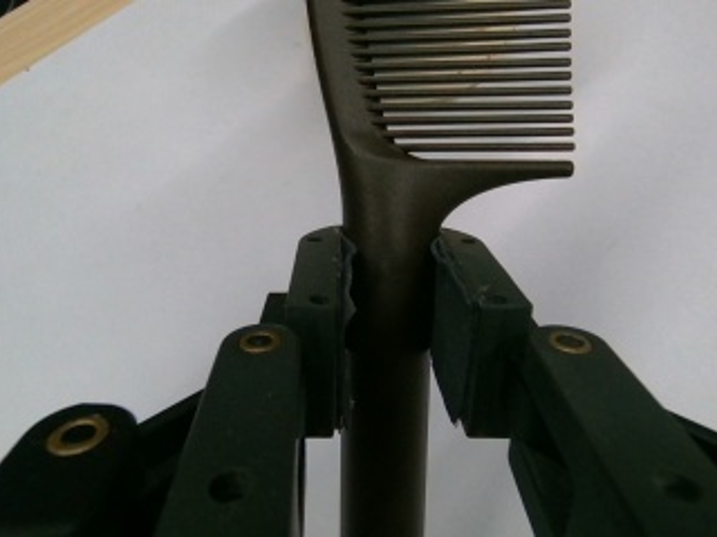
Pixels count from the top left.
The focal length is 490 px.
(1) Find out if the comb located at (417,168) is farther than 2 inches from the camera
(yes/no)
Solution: Yes.
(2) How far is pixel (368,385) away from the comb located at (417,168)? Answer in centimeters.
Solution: My estimate is 4.5 centimeters.
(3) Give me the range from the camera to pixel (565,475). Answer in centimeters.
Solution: Looks like 6.7 centimeters.
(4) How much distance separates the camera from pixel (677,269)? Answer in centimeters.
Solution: Somewhere near 19.1 centimeters.
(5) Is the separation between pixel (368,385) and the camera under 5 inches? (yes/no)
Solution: Yes.
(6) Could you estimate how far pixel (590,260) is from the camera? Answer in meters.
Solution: Roughly 0.196 meters.
